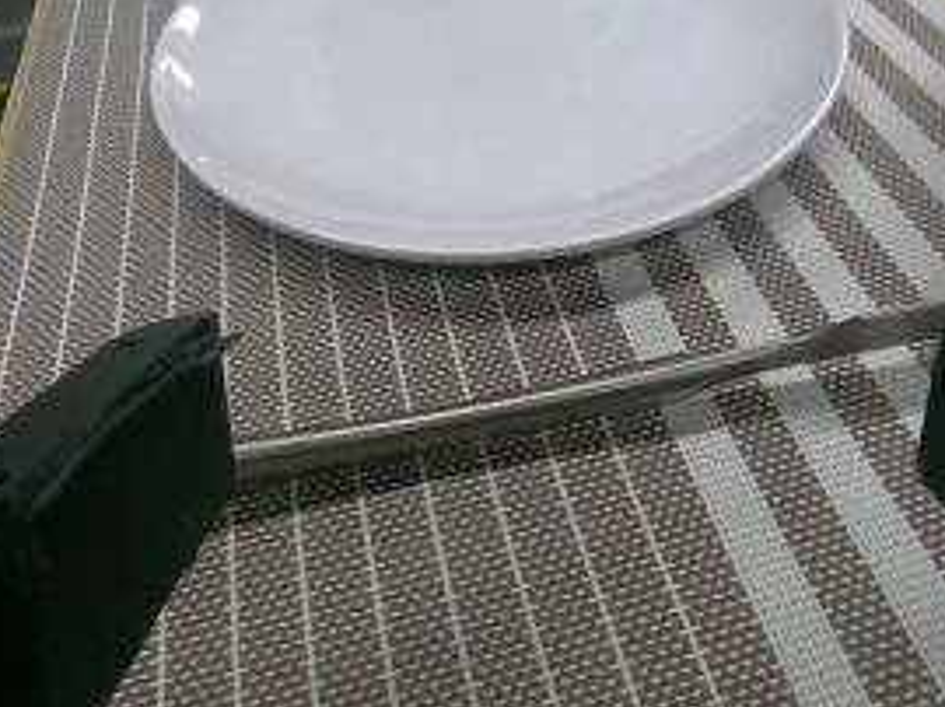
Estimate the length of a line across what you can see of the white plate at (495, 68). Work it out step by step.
Real span: about 18.8 cm
Edges: (155, 70), (841, 70)
Span in the image = 841 - 155 = 686 px
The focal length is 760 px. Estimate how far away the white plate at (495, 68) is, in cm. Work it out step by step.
Distance from the camera = focal length * real span / span in the image = 760 * 18.8 / 686 = 20.8 cm
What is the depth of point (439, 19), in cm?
24.9
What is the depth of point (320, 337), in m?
0.17
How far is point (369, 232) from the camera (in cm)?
17.0
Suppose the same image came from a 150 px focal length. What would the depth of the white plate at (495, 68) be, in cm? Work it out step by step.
Distance from the camera = focal length * real span / span in the image = 150 * 18.8 / 686 = 4.1 cm
